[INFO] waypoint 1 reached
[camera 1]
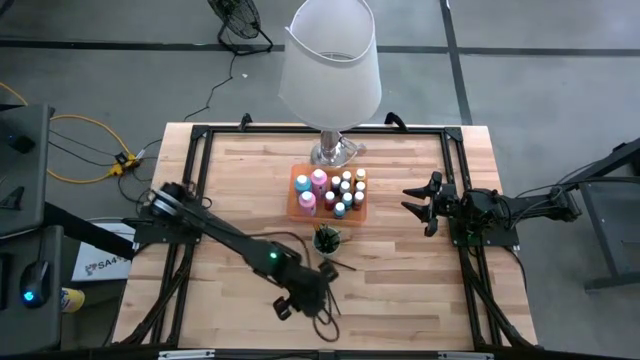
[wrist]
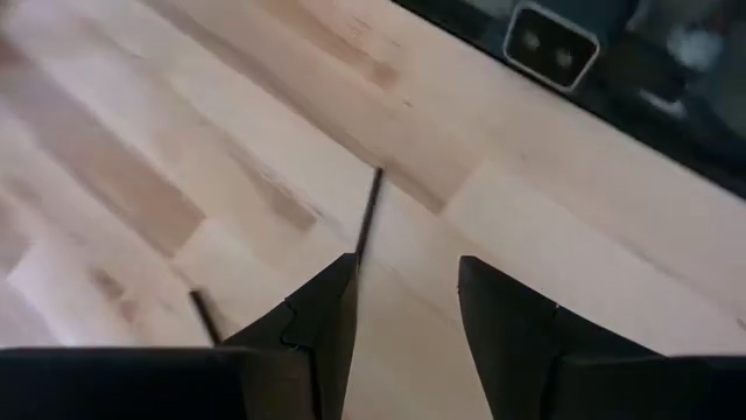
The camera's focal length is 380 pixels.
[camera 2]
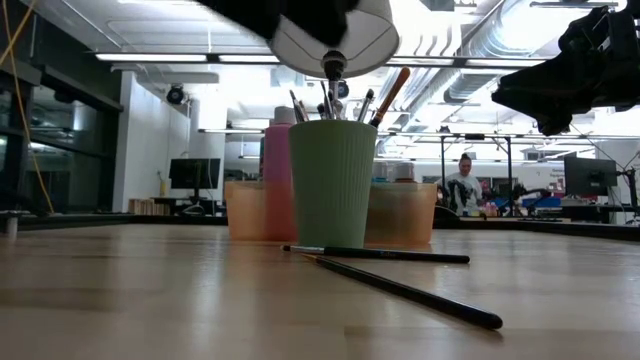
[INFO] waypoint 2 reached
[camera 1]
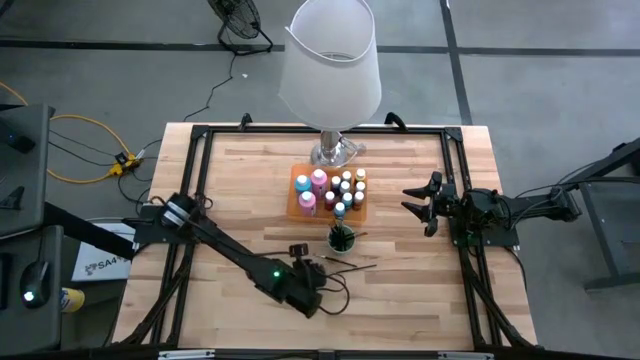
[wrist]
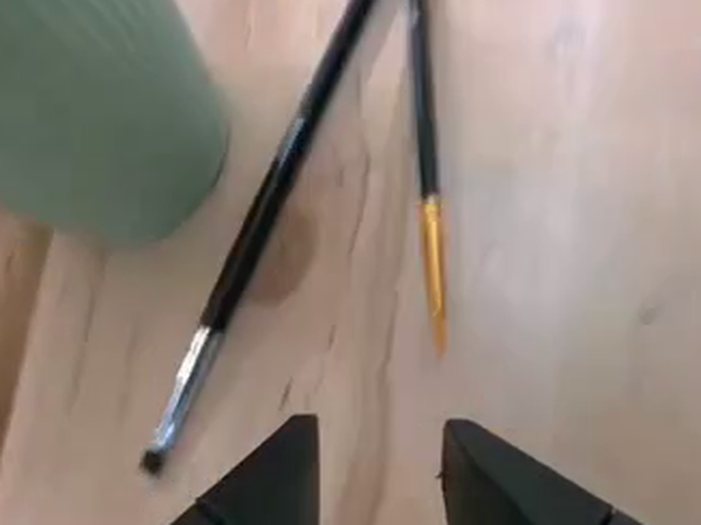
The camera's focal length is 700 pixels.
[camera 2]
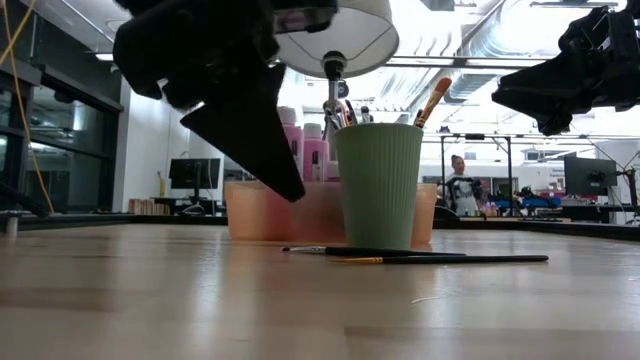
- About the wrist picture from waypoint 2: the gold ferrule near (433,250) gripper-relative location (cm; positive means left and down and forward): (-2, -2, +6)
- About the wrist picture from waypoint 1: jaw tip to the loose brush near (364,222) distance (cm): 12
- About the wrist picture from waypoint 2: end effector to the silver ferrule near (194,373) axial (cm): 6
